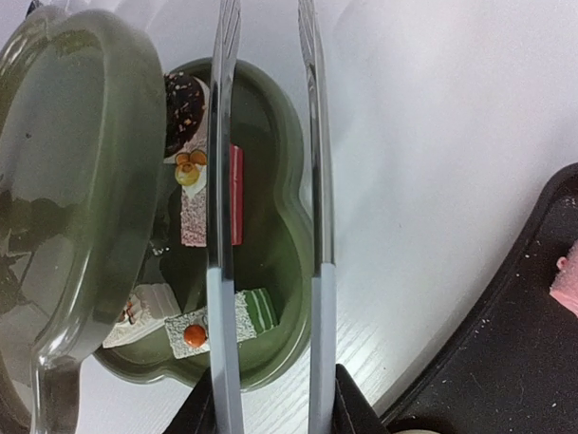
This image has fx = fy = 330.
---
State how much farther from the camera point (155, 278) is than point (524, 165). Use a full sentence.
The depth gap between point (524, 165) and the farther point (155, 278) is 3.0 inches.
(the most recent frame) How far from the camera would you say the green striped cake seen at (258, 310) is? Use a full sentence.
The green striped cake seen at (258, 310) is at a depth of 7.3 inches.
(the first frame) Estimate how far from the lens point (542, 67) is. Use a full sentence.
The distance between the camera and point (542, 67) comes out to 6.1 inches.
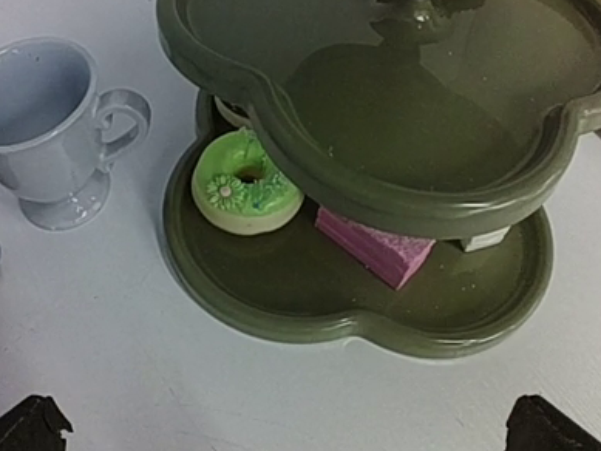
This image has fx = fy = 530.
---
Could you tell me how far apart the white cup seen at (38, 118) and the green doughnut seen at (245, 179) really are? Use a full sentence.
The Euclidean distance from the white cup seen at (38, 118) to the green doughnut seen at (245, 179) measures 5.4 inches.
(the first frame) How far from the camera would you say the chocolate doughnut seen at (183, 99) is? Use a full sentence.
The depth of the chocolate doughnut seen at (183, 99) is 7.9 inches.
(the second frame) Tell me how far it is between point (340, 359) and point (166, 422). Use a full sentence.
Point (166, 422) lies at a distance from point (340, 359) of about 4.0 inches.
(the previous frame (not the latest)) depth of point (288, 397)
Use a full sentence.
The distance from the camera to point (288, 397) is 7.9 inches.
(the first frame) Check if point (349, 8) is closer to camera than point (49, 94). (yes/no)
no
